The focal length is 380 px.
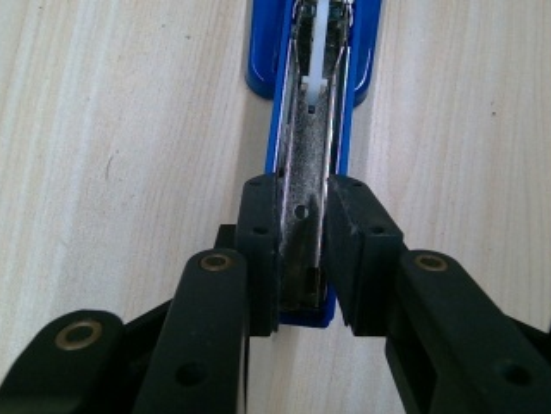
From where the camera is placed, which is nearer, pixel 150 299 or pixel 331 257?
pixel 331 257

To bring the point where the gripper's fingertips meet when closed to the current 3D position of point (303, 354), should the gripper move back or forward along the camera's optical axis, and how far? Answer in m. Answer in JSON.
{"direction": "forward", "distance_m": 0.023}

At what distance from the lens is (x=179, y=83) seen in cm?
15.0

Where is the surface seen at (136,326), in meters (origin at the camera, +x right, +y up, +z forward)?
(-0.025, -0.022, 0.068)

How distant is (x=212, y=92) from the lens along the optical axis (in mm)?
151

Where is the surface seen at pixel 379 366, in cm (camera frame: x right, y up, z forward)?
(3.8, -5.8, 13.6)

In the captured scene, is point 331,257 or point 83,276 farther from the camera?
point 83,276

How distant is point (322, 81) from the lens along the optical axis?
0.342 feet

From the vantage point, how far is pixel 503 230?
0.148 m

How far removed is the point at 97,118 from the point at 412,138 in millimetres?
126

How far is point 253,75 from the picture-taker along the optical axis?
0.471ft

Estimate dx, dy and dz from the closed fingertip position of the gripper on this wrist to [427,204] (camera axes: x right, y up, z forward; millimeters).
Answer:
(50, 3, 36)

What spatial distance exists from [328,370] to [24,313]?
110mm

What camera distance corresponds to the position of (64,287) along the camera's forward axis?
0.134 m

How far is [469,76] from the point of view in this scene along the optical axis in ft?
0.522

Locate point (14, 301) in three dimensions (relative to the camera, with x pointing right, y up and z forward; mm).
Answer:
(-93, -33, 132)

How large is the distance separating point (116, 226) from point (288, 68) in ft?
0.277

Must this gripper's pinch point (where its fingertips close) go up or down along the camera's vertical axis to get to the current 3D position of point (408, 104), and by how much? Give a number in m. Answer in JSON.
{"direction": "up", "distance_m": 0.045}

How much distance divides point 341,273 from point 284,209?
2.5 centimetres

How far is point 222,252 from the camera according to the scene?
0.077 m

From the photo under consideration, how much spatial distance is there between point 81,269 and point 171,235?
0.112 feet

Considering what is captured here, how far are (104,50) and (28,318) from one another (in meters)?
0.106

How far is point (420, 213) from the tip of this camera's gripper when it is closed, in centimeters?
5.9

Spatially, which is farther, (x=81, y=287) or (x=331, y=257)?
(x=81, y=287)

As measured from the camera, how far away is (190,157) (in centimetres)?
14.5
